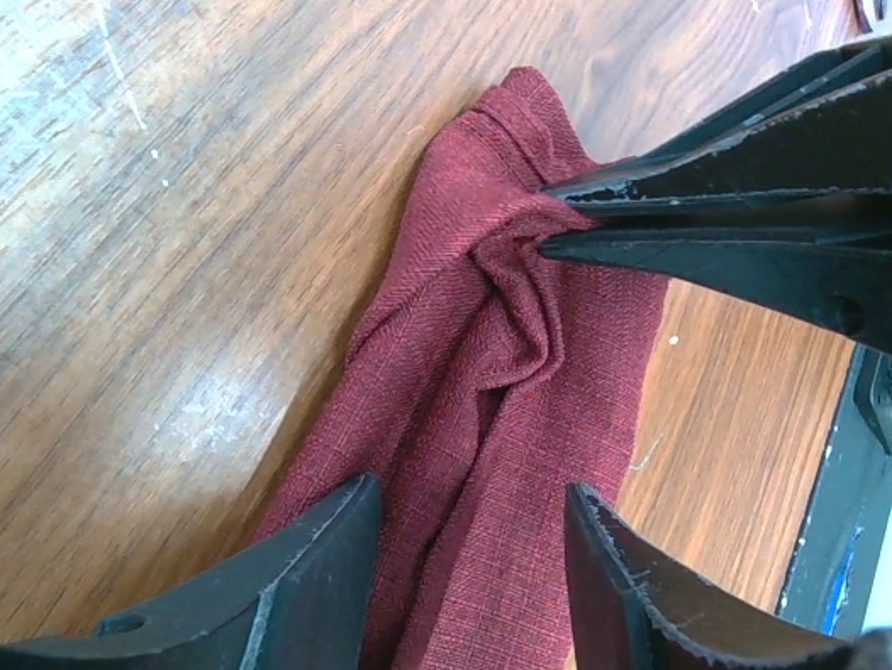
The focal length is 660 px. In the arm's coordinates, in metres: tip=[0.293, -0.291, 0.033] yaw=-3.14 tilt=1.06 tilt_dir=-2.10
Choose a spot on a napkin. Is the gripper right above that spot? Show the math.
Napkin: at (443, 365)
Spot straight below the gripper: (426, 488)
Gap right in the picture ≈ 0.006 m
Gap up in the picture ≈ 0.030 m
Picture right, in the arm's axes = (cos(yaw), sin(yaw)) = (cos(-3.14), sin(-3.14)) = (-1.000, -0.002)
Picture up, in the arm's axes = (-sin(yaw), cos(yaw)) = (0.002, -1.000)
Move = gap right * picture right + gap up * picture up = 0.006 * (-1.000, -0.002) + 0.030 * (0.002, -1.000) = (-0.006, -0.030) m
Goal = tip + move = (0.293, -0.291) + (-0.006, -0.030) = (0.287, -0.321) m
Length of the move = sqrt((-0.006)^2 + (-0.030)^2) = 0.031 m
Lined up (within 0.02 m)? 0.031 >= 0.02, so no
